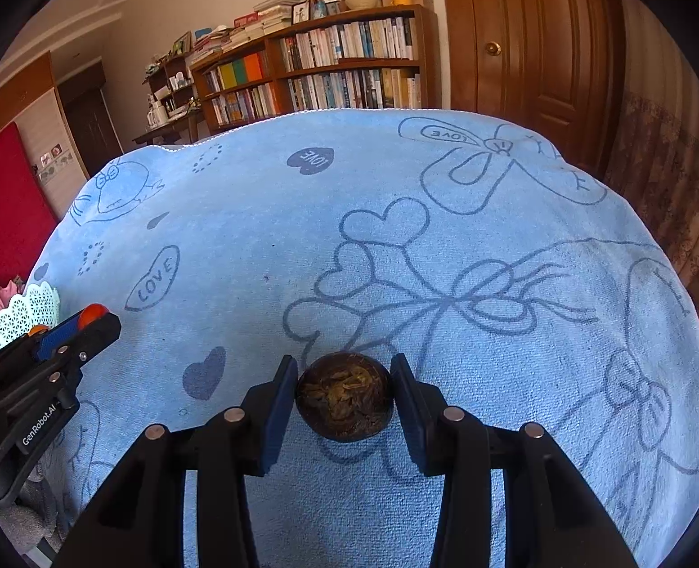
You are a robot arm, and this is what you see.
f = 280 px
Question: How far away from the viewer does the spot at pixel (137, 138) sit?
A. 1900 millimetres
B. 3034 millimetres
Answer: A

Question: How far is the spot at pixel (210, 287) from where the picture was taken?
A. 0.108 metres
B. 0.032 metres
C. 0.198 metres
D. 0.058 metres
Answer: C

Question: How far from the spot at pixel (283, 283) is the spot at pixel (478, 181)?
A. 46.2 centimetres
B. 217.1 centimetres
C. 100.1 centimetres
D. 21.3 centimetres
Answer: D

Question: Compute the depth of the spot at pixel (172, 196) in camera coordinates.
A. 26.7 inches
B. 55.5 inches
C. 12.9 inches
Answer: C

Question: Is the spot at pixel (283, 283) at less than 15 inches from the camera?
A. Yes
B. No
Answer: A

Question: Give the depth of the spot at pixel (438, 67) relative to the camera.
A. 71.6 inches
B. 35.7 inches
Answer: B

